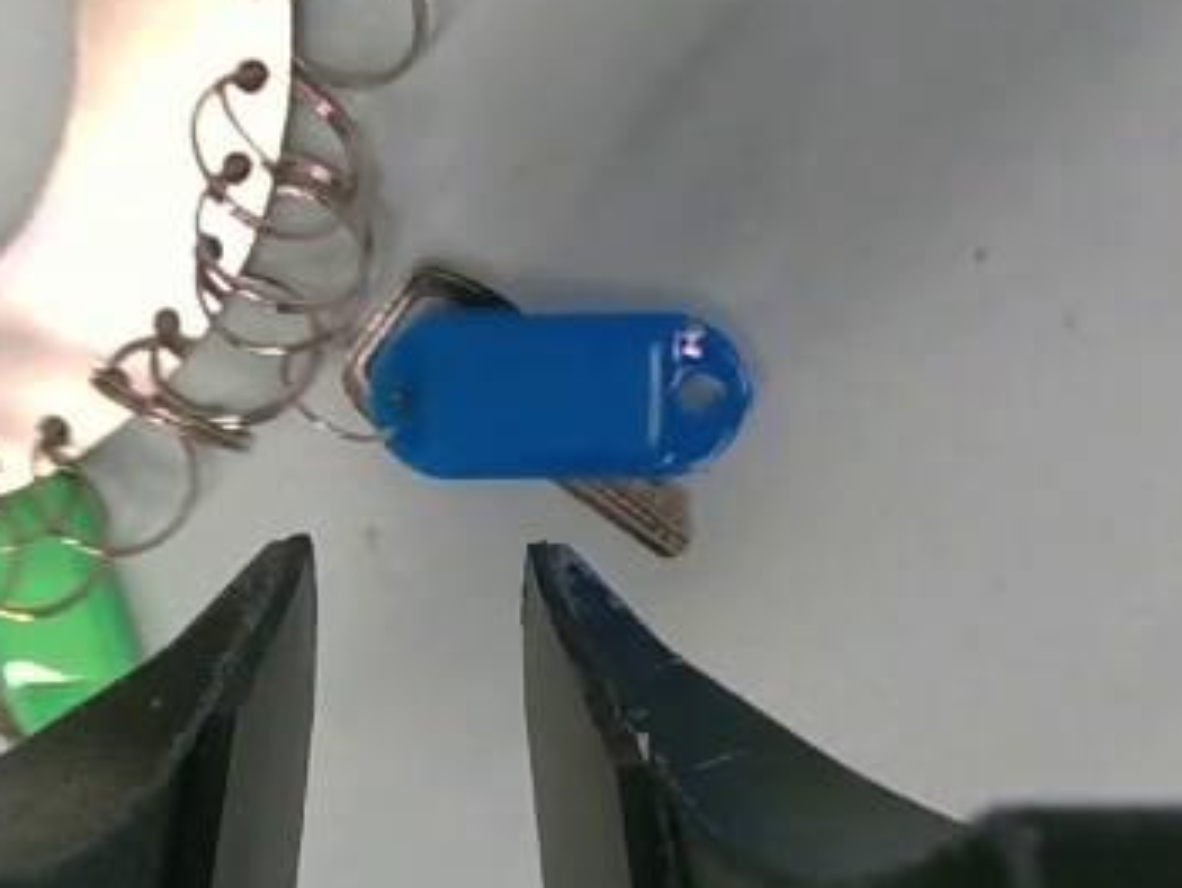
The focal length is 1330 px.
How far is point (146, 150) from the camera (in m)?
0.174
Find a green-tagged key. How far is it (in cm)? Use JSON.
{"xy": [62, 660], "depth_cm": 20.0}
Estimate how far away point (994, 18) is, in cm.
15.8
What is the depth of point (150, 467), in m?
0.192
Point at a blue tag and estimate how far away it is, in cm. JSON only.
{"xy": [484, 393], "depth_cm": 17.6}
